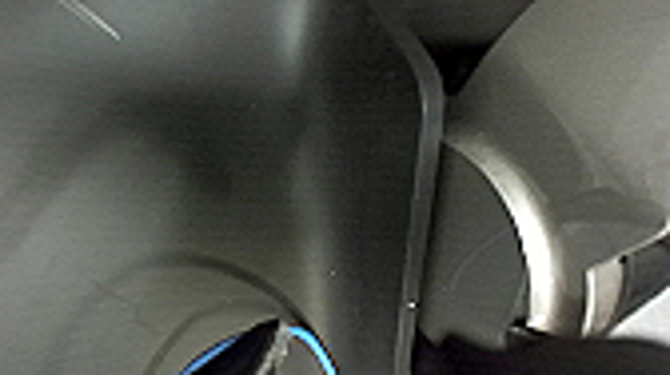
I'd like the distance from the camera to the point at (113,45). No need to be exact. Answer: I'd say 11 cm.
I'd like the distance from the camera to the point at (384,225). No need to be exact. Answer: I'd say 15 cm.
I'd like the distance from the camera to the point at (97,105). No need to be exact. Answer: I'd say 11 cm.
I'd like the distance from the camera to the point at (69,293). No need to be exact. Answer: I'd say 13 cm.
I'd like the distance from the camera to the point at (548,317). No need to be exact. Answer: I'd say 12 cm.
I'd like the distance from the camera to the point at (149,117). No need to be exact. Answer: I'd say 12 cm.
